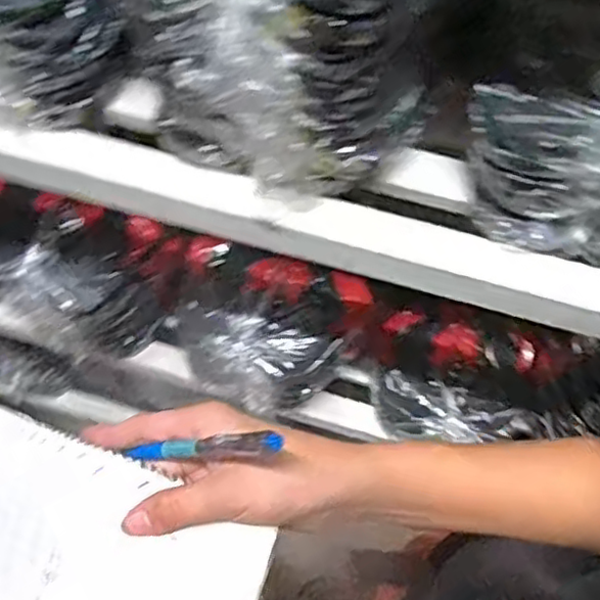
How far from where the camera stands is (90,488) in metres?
0.366

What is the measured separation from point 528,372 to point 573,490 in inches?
19.09

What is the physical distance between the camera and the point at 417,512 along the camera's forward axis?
360mm

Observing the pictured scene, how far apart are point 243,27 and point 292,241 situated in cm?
19.4

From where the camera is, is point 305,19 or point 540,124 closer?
point 305,19

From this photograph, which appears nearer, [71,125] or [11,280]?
[71,125]

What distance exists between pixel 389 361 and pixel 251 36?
552mm

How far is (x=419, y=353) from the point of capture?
0.851 m

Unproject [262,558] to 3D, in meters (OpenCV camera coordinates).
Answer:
(-0.019, 0.128, 0.341)

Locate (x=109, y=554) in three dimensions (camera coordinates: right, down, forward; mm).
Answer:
(-96, 128, 348)

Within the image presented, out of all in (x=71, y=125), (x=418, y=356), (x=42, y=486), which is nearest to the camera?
(x=42, y=486)

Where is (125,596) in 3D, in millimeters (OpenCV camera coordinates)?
(-85, 145, 337)

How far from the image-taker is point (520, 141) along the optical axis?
0.422 m

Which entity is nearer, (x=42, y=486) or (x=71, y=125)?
(x=42, y=486)

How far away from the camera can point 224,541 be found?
1.120 feet

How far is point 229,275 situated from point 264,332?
78 millimetres

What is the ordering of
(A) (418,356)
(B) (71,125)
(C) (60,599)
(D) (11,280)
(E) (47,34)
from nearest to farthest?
(C) (60,599), (E) (47,34), (B) (71,125), (D) (11,280), (A) (418,356)

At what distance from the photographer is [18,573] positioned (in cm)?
38.4

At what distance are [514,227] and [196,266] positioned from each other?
1.388 feet

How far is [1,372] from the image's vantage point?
130.5 cm

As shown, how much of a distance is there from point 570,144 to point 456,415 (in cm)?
48.2

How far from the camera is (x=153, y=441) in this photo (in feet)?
1.190

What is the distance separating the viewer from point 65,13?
1.518 ft
